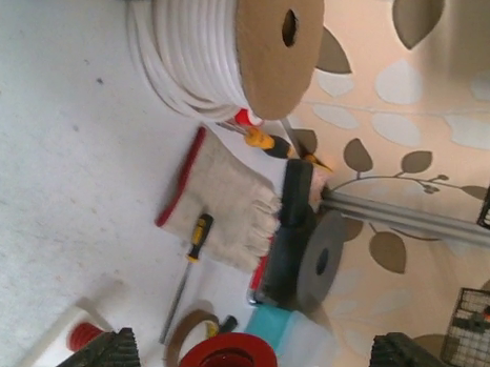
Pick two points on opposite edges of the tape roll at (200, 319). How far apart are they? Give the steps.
True size ≈ 9.1 cm
Edges: (164, 363), (212, 313)
Apparent size = √((212 − 164)² + (363 − 313)²) = 69 px
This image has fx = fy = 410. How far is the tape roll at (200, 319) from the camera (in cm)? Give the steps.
Distance = focal length × true size ÷ apparent size = 410 × 9.1 ÷ 69 = 54.1 cm
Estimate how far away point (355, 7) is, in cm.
44.0
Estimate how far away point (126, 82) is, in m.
0.389
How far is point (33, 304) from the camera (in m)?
0.362
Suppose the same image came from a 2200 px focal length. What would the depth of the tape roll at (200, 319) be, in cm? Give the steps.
Distance = focal length × true size ÷ apparent size = 2200 × 9.1 ÷ 69 = 290.1 cm
